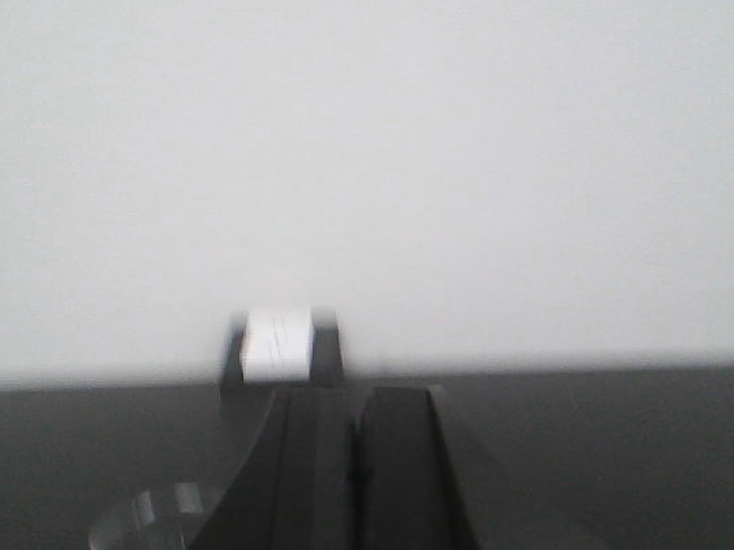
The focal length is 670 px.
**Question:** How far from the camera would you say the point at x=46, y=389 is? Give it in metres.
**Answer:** Close to 0.902 metres.

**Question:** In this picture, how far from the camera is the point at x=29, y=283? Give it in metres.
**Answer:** 0.935 metres, roughly.

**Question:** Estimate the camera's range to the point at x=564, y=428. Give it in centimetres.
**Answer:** Maybe 67.4 centimetres.

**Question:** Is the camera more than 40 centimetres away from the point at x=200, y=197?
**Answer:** Yes.

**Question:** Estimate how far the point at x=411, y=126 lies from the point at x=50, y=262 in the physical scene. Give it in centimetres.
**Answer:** Approximately 52.8 centimetres.

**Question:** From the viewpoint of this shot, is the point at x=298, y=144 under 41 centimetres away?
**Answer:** No.

